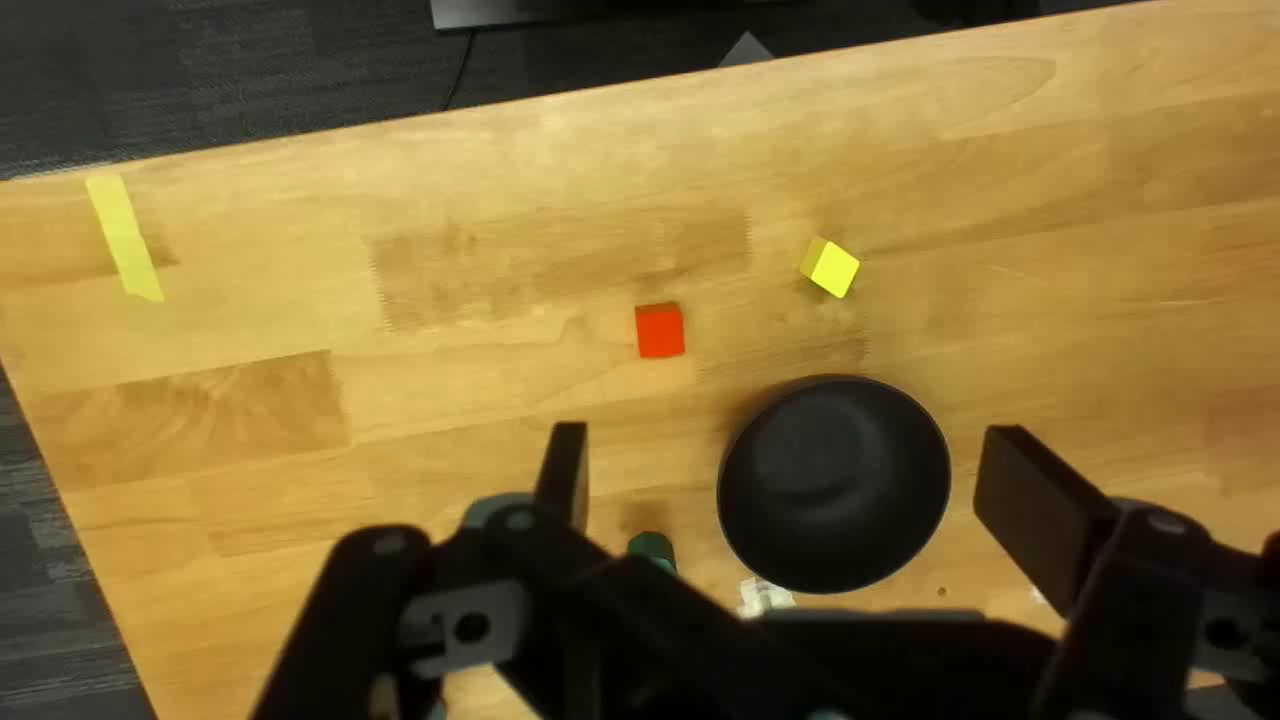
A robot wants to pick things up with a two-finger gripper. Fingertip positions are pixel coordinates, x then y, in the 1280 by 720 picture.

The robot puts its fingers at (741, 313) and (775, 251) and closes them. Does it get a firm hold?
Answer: No

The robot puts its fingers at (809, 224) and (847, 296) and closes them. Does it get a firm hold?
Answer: Yes

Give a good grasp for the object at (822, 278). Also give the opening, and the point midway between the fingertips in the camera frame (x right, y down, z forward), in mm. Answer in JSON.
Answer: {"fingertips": [[806, 294], [843, 233]], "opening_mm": 50, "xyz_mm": [132, -73, 532]}

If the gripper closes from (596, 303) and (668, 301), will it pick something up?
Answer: No

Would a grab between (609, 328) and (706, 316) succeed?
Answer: Yes

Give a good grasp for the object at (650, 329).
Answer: [[623, 334], [694, 323]]

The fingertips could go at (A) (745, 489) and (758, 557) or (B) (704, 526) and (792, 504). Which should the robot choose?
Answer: B

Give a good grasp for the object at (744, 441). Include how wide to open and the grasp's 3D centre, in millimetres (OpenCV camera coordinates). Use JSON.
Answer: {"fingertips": [[719, 544], [785, 504]], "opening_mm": 61, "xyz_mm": [85, 124, 569]}

